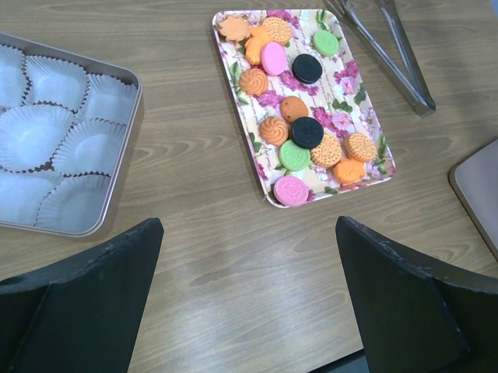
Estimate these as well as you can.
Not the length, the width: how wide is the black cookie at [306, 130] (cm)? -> 4.5 cm
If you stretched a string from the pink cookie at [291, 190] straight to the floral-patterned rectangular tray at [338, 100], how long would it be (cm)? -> 17.7 cm
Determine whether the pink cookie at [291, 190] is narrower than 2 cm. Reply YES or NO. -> NO
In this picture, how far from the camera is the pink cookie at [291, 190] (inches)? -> 15.3 in
